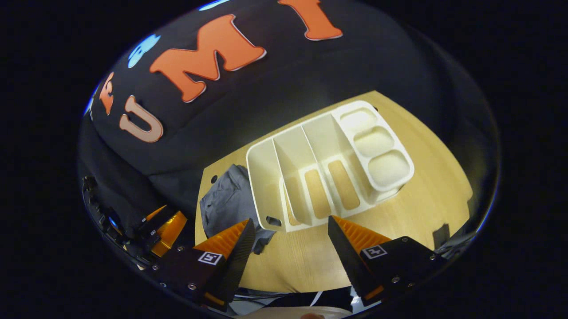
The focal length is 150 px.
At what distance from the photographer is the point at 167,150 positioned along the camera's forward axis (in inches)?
21.44

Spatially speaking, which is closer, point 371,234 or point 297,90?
point 371,234

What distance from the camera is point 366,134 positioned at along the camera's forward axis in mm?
269

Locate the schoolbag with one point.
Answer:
(226, 204)

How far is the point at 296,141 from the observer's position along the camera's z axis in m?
0.367

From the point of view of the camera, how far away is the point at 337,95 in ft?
1.820

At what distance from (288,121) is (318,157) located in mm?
297

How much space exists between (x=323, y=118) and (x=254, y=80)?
31.3 cm

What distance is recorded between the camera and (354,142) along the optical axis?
0.827 feet

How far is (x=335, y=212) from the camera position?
0.341m

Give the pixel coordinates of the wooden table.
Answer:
[426,195]

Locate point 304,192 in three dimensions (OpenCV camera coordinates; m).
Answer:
(0.058, 0.099, 0.414)

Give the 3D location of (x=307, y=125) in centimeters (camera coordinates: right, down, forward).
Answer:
(5.5, -10.4, 32.9)

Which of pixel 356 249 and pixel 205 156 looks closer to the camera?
pixel 356 249

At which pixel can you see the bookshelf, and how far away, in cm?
[328,164], 43.5 cm

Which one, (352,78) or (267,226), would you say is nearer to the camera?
(267,226)

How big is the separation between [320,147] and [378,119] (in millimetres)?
192

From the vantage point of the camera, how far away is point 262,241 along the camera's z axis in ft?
1.215

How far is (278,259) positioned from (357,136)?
436 millimetres

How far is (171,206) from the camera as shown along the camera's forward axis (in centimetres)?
87.0
